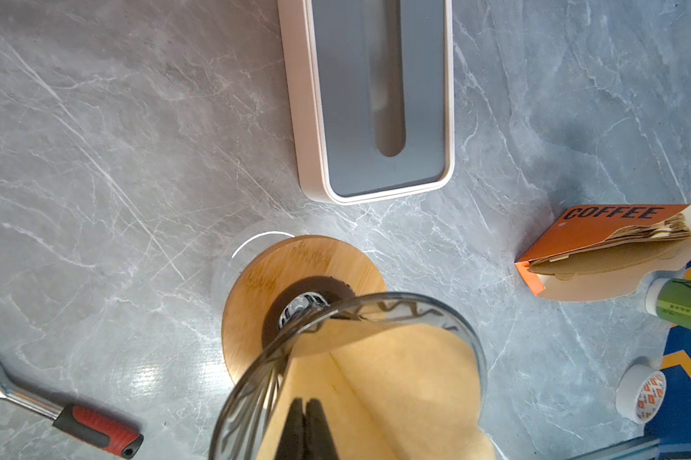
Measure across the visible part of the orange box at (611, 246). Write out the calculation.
Real size ≈ 10.0 cm
Edge pixels: (610, 205), (613, 297)
Size in pixels = √((613 - 610)² + (297 - 205)²) = 92 px
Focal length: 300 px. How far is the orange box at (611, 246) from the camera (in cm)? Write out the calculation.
Depth = focal length · real size / size in pixels = 300 · 10.0 / 92 = 32.6 cm
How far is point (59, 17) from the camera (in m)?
0.206
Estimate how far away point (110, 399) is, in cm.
25.4
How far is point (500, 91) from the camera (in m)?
0.338
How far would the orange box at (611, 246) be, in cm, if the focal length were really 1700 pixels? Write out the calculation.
Depth = focal length · real size / size in pixels = 1700 · 10.0 / 92 = 184.8 cm
